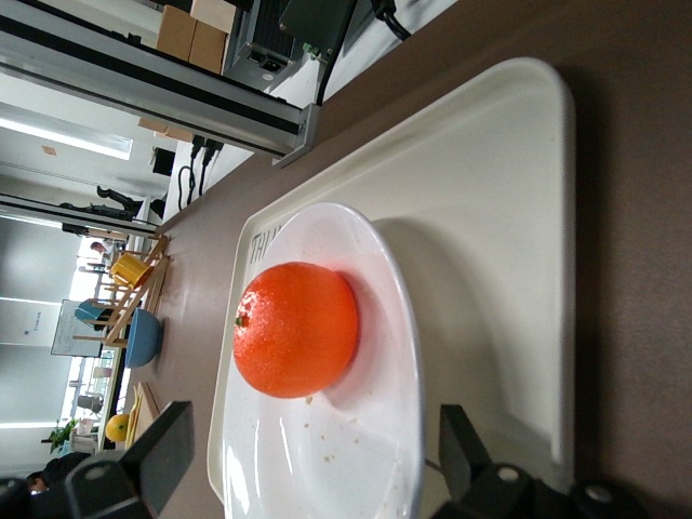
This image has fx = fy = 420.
[request] Any idea how wide the orange seen at (296, 318) is? Give it in cm. Number only.
[reply] 6.4
